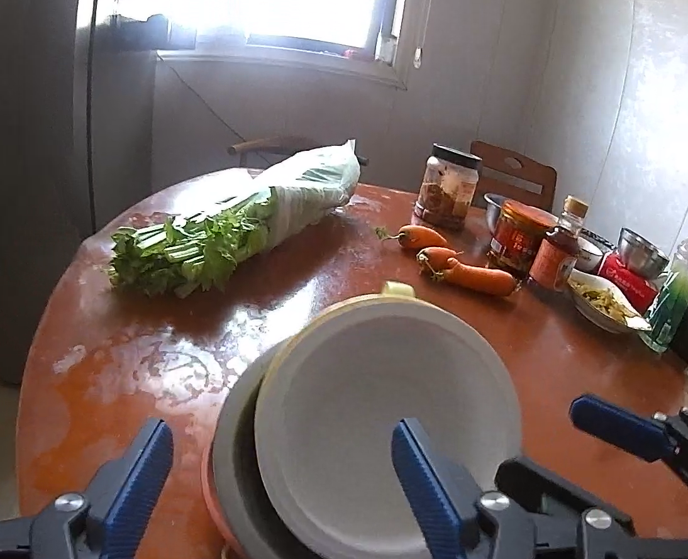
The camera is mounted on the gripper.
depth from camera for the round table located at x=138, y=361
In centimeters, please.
Around 24.5 cm
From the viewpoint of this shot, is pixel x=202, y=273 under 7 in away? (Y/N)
N
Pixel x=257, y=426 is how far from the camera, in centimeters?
Around 13.3 cm
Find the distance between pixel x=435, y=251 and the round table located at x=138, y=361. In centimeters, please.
Around 36.0 cm
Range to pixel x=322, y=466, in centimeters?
Around 13.7 cm
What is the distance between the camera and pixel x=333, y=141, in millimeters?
Around 1408 mm
